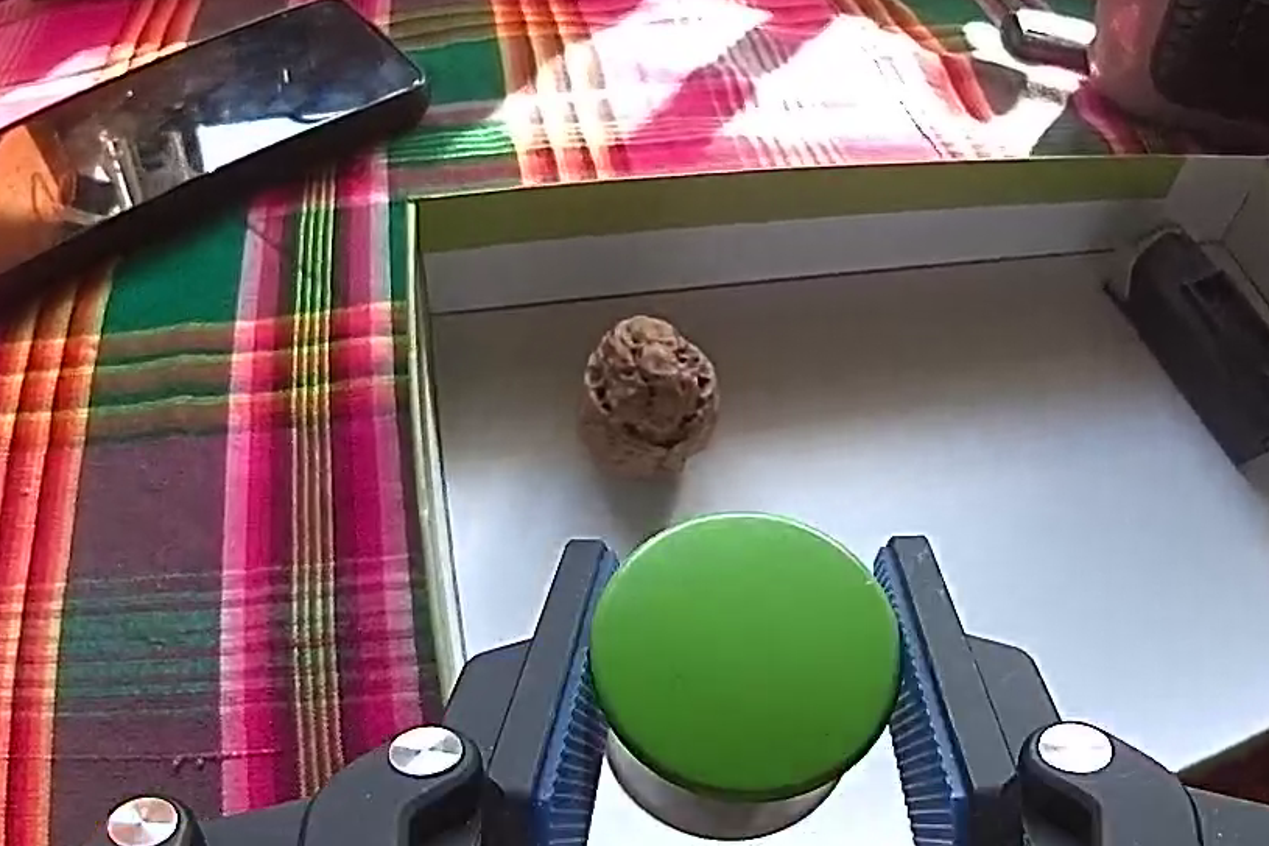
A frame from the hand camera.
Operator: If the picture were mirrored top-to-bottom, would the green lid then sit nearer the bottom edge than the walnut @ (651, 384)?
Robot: no
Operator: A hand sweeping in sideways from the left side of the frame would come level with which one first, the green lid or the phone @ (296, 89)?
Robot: the phone
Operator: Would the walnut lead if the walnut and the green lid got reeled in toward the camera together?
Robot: no
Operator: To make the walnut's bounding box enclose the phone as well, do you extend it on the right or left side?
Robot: left
